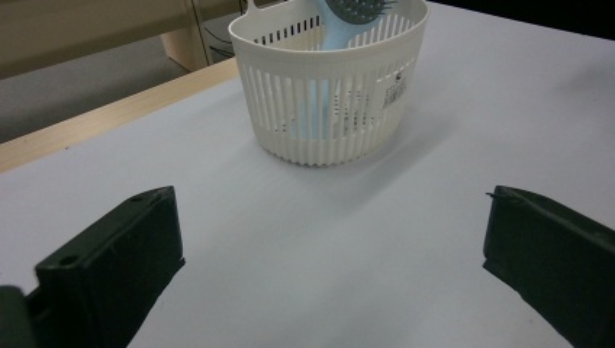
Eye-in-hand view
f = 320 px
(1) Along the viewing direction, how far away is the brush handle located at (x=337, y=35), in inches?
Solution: Estimated at 10.2 in.
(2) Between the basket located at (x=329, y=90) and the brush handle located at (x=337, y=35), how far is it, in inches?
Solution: About 3.1 in.
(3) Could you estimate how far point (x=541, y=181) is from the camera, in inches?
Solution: 9.8 in from the camera.
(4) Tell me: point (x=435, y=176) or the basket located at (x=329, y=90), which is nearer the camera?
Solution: It's the basket located at (x=329, y=90).
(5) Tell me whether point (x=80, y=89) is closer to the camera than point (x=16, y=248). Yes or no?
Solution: No.
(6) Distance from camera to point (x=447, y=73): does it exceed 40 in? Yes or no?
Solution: No.
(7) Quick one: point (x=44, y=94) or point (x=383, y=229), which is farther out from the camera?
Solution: Probably point (x=44, y=94).
